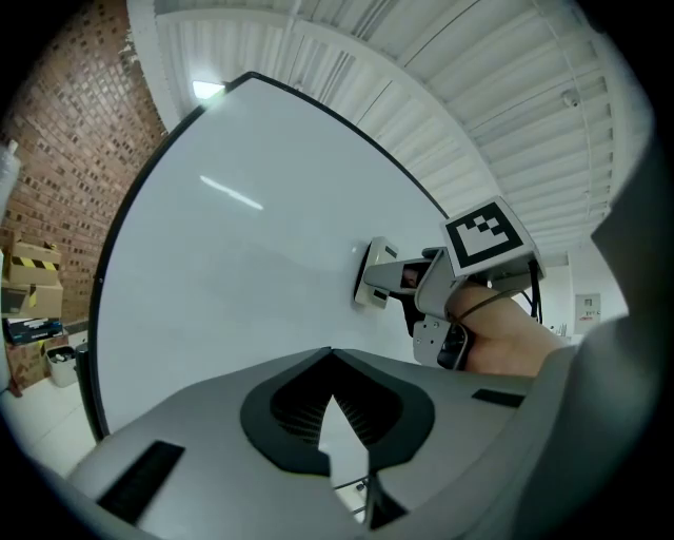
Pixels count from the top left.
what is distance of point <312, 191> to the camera 25.6 cm, roughly.
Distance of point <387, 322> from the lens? Around 31.6 cm.
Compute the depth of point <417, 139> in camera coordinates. Point <417, 139> sits about 119.6 cm away.
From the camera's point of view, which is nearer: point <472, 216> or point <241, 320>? Point <472, 216> is the nearer one.
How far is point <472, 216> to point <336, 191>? ~22.4 cm
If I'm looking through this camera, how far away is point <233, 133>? Somewhere near 19.0 cm.
